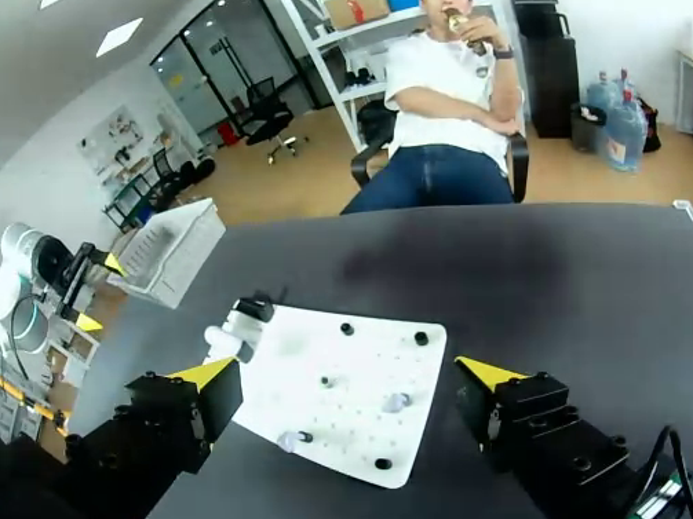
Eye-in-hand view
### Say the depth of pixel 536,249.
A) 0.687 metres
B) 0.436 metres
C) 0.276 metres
C

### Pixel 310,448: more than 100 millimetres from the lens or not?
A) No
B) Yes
B

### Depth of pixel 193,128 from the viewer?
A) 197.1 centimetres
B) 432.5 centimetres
B

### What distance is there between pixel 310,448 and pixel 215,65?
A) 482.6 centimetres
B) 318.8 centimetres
A

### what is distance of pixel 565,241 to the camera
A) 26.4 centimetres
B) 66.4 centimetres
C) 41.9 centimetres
A

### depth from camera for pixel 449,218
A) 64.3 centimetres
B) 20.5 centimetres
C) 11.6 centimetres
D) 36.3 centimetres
D

